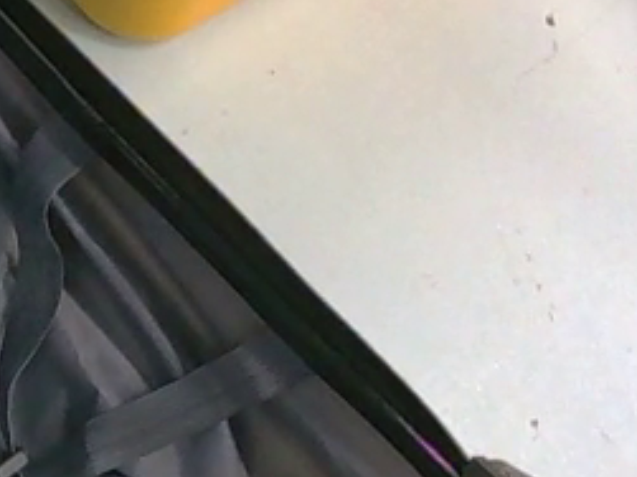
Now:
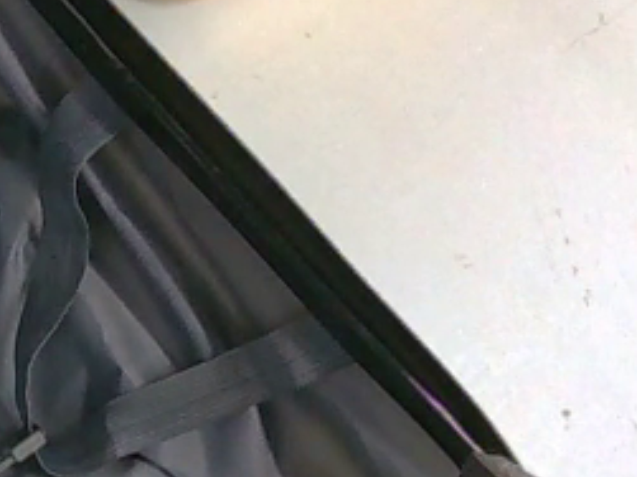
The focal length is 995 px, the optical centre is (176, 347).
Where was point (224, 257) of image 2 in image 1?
[189, 279]
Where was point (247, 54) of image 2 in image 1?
[215, 92]
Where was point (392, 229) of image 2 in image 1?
[358, 252]
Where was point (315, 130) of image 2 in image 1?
[282, 161]
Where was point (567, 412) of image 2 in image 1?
[535, 422]
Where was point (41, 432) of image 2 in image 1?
[24, 452]
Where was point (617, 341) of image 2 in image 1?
[582, 352]
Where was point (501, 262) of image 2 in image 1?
[465, 280]
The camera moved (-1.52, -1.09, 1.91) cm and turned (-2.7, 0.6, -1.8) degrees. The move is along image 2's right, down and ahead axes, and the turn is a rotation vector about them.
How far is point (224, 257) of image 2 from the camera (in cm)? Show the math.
In image 1: (189, 279)
Lens distortion: small
With the camera's turn undone = (189, 279) rotated by (2.7, -0.6, 1.8) degrees = (181, 232)
Shift in x = 181 - 224 = -43 px
Pixels from centre = 181 - 176 = 5 px
Depth = (focal length * move right - pixels from centre * move ahead) / shift = (995 * (-1.52) - 5 * 1.91) / (-43) = (-1512.4 - 9.55) / (-43) = -1521.95 / (-43) = 35.4 cm
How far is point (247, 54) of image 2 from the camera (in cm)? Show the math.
In image 1: (215, 92)
Lens distortion: small
With the camera's turn undone = (215, 92) rotated by (2.7, -0.6, 1.8) degrees = (214, 43)
Shift in x = 214 - 247 = -33 px
Pixels from centre = 214 - 176 = 38 px
Depth = (focal length * move right - pixels from centre * move ahead) / shift = (995 * (-1.52) - 38 * 1.91) / (-33) = (-1512.4 - 72.58) / (-33) = -1584.98 / (-33) = 48.0 cm
